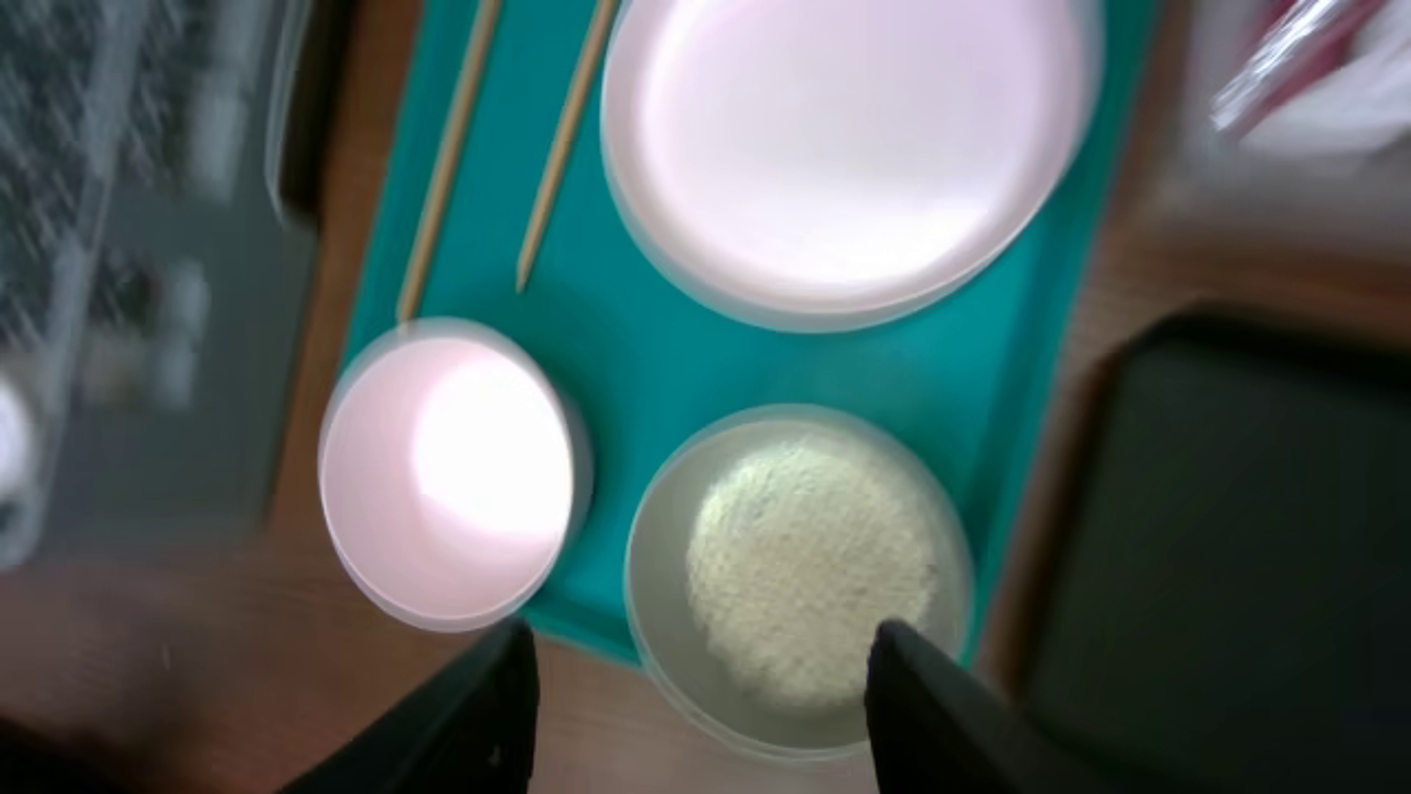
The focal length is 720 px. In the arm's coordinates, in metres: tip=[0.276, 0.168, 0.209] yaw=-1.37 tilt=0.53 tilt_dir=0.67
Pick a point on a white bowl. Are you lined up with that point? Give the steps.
White bowl: pixel (453, 448)
Spot straight below the gripper: (827, 500)
Offset right in the image ~ -0.163 m
Offset up in the image ~ 0.019 m
Image right, in the arm's axes = (cos(yaw), sin(yaw)) = (cos(-1.37), sin(-1.37)) = (0.199, -0.980)
Image up, in the arm's axes = (-sin(yaw), cos(yaw)) = (0.980, 0.199)
Move = offset right * image right + offset up * image up = -0.163 * (0.199, -0.980) + 0.019 * (0.980, 0.199) = (-0.014, 0.164) m
Target = tip + move = (0.276, 0.168) + (-0.014, 0.164) = (0.262, 0.332) m
Distance to move = sqrt((-0.014)**2 + 0.164**2) = 0.165 m
Lined up (within 0.02 m)? 0.165 >= 0.02, so no
